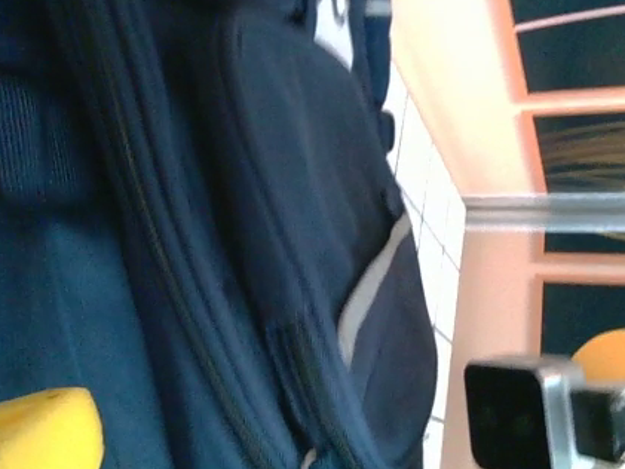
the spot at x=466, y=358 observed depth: 828 mm.
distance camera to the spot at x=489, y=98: 641 mm.
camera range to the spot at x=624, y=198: 784 mm.
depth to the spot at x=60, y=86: 158 mm.
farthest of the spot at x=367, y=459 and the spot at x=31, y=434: The spot at x=367, y=459.
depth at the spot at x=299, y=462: 165 mm.
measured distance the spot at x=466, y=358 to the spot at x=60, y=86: 759 mm.
